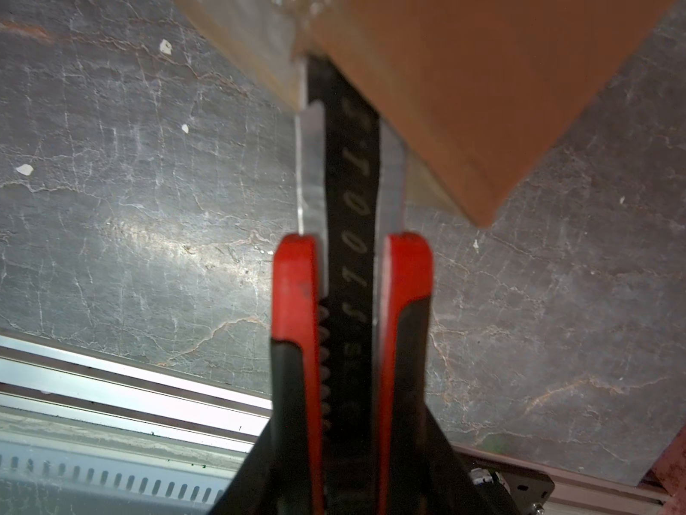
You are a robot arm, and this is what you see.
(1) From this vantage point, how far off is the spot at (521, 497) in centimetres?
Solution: 33.7 centimetres.
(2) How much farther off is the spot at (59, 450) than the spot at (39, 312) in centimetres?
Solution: 3.3 centimetres.
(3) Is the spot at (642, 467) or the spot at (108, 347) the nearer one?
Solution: The spot at (108, 347).
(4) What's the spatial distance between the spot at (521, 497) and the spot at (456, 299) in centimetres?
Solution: 25.7 centimetres.
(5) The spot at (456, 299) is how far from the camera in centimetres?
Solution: 25.9 centimetres.
